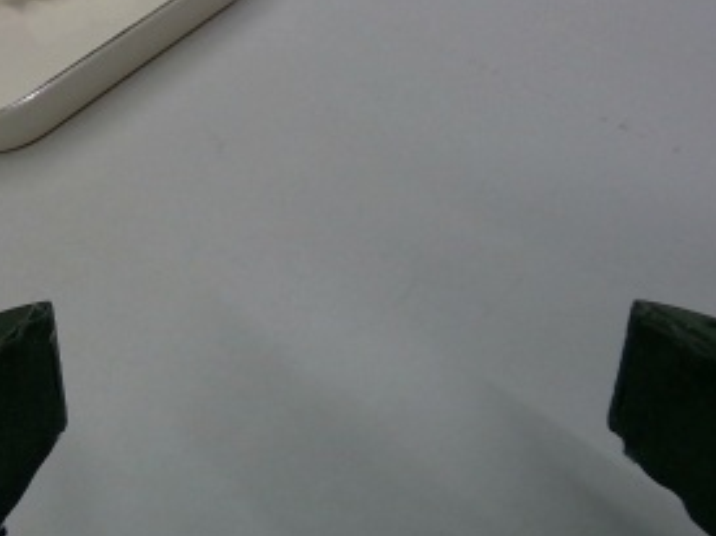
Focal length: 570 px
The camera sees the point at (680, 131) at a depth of 0.169m.
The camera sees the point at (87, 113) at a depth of 0.188m.
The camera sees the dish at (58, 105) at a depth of 0.177m.
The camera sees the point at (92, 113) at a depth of 0.188m.
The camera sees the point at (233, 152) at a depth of 0.172m.
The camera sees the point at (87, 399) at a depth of 0.125m.
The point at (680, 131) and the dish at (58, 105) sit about 0.188m from each other.
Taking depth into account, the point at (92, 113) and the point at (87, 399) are 0.110m apart.
